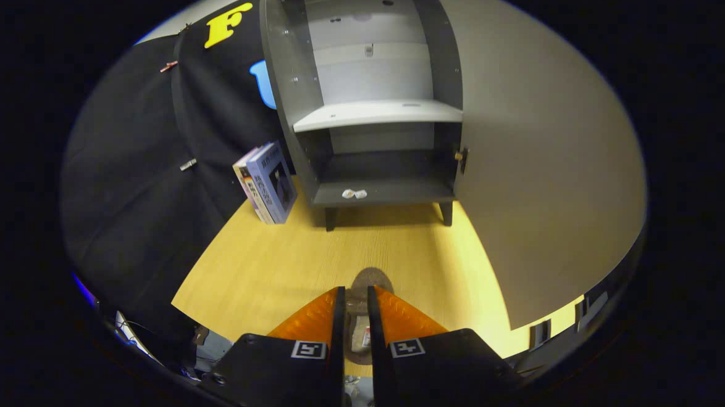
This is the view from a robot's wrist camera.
Please report the distance between the lens and the dark grey shoe cabinet. Give it in centimetres. -> Approx. 33.8 centimetres.
Where in the image do you see the yellowish wood-grain tabletop, and how far from the camera (in centimetres)? -> (277, 265), 46.5 centimetres
How far does the camera sit from point (206, 311), in centimetres? -> Approx. 33.3 centimetres.
Where along the depth axis is point (372, 110), counting from the camera, in centimetres? -> Approx. 38.2 centimetres.
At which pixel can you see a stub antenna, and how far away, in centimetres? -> No stub antenna in view, so I can't say.
